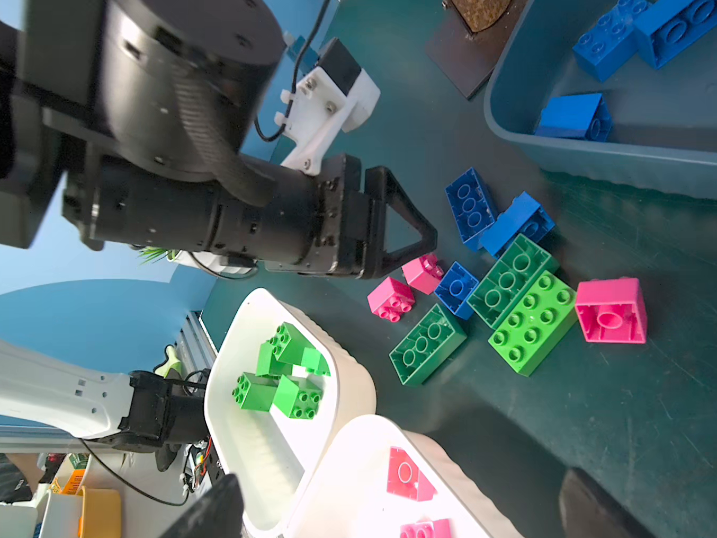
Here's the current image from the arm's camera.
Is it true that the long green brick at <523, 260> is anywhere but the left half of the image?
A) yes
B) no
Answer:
A
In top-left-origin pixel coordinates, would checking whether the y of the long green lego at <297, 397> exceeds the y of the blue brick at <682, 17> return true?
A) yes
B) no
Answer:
A
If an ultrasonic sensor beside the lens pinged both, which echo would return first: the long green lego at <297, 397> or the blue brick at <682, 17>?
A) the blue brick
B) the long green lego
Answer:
A
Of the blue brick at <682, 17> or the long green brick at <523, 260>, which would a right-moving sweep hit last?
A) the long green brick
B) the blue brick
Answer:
B
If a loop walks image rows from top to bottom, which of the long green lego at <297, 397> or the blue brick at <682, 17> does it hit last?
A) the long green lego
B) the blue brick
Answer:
A
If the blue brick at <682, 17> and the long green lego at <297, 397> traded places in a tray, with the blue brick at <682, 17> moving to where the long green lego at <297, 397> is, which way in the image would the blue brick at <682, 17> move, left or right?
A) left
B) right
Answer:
A
